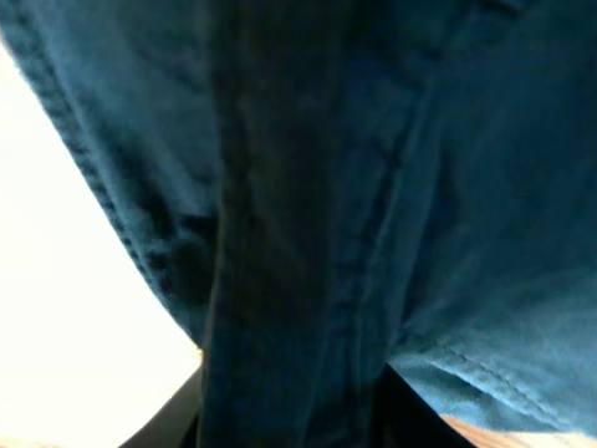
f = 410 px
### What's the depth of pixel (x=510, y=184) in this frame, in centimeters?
9 centimeters

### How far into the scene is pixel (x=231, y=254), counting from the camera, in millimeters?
79 millimeters

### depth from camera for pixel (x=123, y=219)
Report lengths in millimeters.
78 millimeters

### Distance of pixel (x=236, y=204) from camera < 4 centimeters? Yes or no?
no

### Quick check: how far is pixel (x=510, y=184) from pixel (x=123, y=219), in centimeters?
8 centimeters

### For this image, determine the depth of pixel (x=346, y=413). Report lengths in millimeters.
75 millimeters

